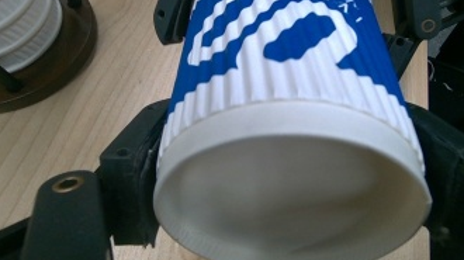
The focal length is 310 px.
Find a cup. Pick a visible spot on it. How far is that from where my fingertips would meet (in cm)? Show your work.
Where the fingertips would meet: at (273, 121), depth ≈ 11.4 cm
Cup: at (280, 73), depth ≈ 5.8 cm
Ahead = object depth - fingertip depth = 5.8 - 11.4 = -5.6 cm
Right of the fingertips ≈ -0.3 cm
Down from the fingertips ≈ -1.3 cm
Distance = sqrt(ahead^2 + right^2 + down^2) = sqrt((-5.6)^2 + (-0.3)^2 + (-1.3)^2) = 5.8 cm
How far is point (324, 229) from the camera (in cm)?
7.6
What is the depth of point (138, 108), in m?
0.18
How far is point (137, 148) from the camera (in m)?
0.07
